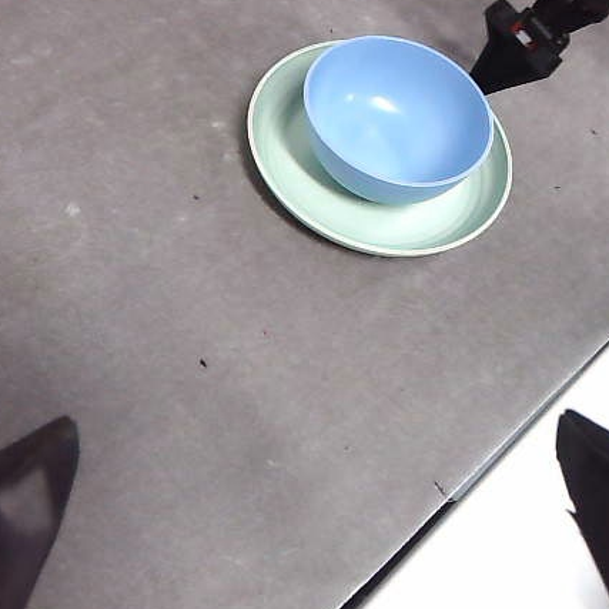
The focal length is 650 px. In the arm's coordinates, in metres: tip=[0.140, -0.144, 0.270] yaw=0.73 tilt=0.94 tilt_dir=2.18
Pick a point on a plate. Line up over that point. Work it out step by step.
Plate: at (324, 190)
Going straight down, the gripper lands at: (243, 599)
Error right in the picture: about 0.041 m
Error up in the picture: about 0.264 m
Picture right, in the arm's axes = (cos(yaw), sin(yaw)) = (cos(0.73), sin(0.73)) = (0.745, 0.667)
Picture up, in the arm's axes = (-sin(yaw), cos(yaw)) = (-0.667, 0.745)
Move = error right * picture right + error up * picture up = 0.041 * (0.745, 0.667) + 0.264 * (-0.667, 0.745) = (-0.146, 0.224) m
Goal = tip + move = (0.140, -0.144) + (-0.146, 0.224) = (-0.006, 0.080) m
Distance to move = sqrt((-0.146)^2 + 0.224^2) = 0.267 m
Lined up before the move (within 0.02 m)? 0.267 >= 0.02, so no
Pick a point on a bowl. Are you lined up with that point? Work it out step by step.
Bowl: at (398, 117)
Going straight down, the gripper lands at: (243, 599)
Error right in the picture: about 0.101 m
Error up in the picture: about 0.343 m
Picture right, in the arm's axes = (cos(yaw), sin(yaw)) = (cos(0.73), sin(0.73)) = (0.745, 0.667)
Picture up, in the arm's axes = (-sin(yaw), cos(yaw)) = (-0.667, 0.745)
Move = error right * picture right + error up * picture up = 0.101 * (0.745, 0.667) + 0.343 * (-0.667, 0.745) = (-0.154, 0.323) m
Goal = tip + move = (0.140, -0.144) + (-0.154, 0.323) = (-0.014, 0.179) m
Distance to move = sqrt((-0.154)^2 + 0.323^2) = 0.358 m
Lined up (within 0.02 m)? 0.358 >= 0.02, so no
